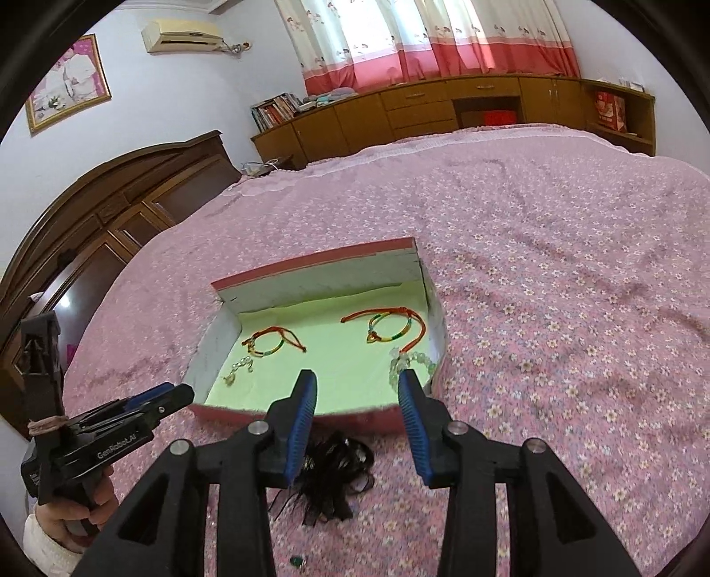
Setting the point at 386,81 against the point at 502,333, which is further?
the point at 386,81

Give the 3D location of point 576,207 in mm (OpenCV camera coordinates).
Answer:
(315, -144, 273)

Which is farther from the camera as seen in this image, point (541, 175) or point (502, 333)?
point (541, 175)

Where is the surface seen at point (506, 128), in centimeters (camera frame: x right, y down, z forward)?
(63.2, -75.5, 83.0)

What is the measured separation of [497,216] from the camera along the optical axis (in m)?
0.33

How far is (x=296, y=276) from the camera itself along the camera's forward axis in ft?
1.02

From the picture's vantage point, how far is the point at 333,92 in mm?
1728

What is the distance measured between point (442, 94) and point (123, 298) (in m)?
2.21

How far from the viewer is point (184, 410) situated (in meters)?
0.29

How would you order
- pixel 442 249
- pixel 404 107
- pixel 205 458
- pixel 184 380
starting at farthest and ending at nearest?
pixel 404 107 → pixel 442 249 → pixel 184 380 → pixel 205 458

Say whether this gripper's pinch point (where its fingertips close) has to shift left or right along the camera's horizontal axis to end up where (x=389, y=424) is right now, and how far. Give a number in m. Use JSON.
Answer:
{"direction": "right", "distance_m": 0.024}

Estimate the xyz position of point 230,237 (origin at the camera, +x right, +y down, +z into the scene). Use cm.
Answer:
(-31.7, -18.2, 62.4)

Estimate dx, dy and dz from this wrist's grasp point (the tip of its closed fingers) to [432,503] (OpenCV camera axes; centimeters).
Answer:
(5.3, 10.2, 2.2)

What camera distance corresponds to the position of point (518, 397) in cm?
18.0

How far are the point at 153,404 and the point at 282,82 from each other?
9.032 feet

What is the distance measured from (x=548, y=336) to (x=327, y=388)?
0.21 metres

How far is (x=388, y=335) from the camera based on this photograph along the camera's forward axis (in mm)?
282

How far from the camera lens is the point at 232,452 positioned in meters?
0.07

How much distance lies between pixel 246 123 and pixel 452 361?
2.53m

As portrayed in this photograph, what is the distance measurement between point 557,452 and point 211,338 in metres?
0.39

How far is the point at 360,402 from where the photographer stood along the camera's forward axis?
0.24m

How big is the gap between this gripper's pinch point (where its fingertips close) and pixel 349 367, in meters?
0.14

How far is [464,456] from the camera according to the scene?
0.212ft

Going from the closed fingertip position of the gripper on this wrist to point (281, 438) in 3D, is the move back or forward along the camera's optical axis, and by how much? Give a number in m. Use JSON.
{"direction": "back", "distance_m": 0.052}

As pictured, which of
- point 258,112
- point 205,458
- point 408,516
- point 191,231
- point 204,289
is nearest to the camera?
point 205,458

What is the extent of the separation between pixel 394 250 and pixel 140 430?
0.27 meters

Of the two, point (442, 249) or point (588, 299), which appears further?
point (442, 249)
